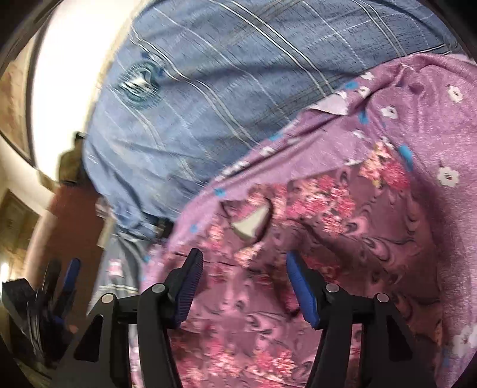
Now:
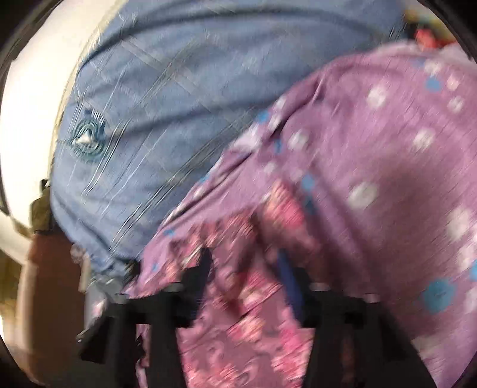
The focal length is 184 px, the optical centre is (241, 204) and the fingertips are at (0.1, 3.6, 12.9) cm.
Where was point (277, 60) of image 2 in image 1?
[365, 38]
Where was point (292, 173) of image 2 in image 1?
[389, 141]
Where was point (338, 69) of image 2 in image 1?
[420, 62]
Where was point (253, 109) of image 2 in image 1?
[340, 77]
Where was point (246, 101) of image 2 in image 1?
[335, 67]
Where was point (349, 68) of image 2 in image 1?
[430, 63]
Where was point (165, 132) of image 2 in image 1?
[240, 81]
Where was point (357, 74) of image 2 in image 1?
[437, 71]
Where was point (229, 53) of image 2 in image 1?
[319, 18]
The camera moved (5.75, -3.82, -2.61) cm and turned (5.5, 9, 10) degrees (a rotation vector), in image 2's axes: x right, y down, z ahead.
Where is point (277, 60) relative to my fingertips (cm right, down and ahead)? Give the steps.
Same point in image 1: (365, 38)
Lens distortion: too large to triangulate
Estimated depth ≈ 19.9 cm
Right of the camera ≈ 5.1 cm
Down from the camera ≈ -20.5 cm
From the fingertips = (right, down, depth) − fingertips = (5.1, -20.5, 19.9) − (0.1, 3.6, 12.9) = (5.0, -24.1, 7.0) cm
If I closed now, would that point be between the fingertips? no
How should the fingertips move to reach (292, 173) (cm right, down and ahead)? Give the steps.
Same point in image 1: (389, 141)
Lens distortion: too large to triangulate
Estimated depth ≈ 19.1 cm
Right of the camera ≈ 5.5 cm
Down from the camera ≈ -3.3 cm
From the fingertips = (right, down, depth) − fingertips = (5.5, -3.3, 19.1) − (0.1, 3.6, 12.9) = (5.4, -6.9, 6.2) cm
If I closed now, would that point be between the fingertips? no
